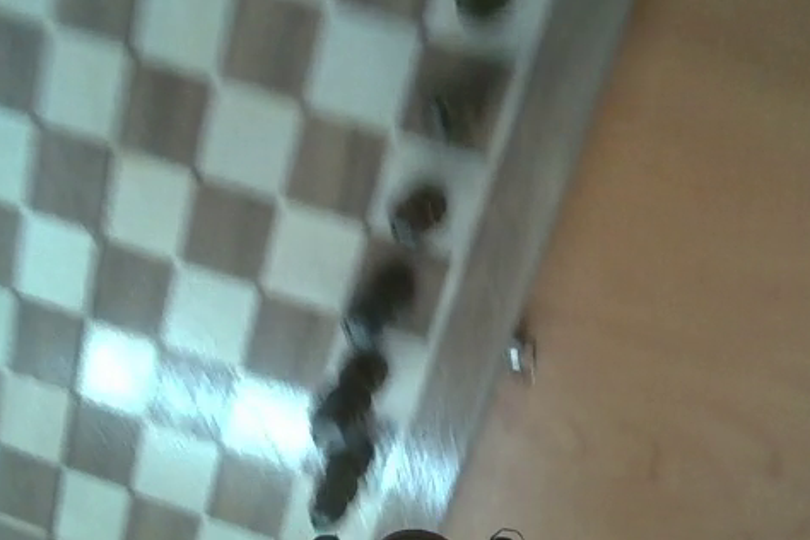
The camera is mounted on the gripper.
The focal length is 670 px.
[INFO] the dark pawn near (x=421, y=211) estimated length: 21 millimeters.
[INFO] the dark pawn near (x=421, y=211) span across: 14 millimeters.
[INFO] the dark pawn near (x=421, y=211) z-depth: 213 millimeters.
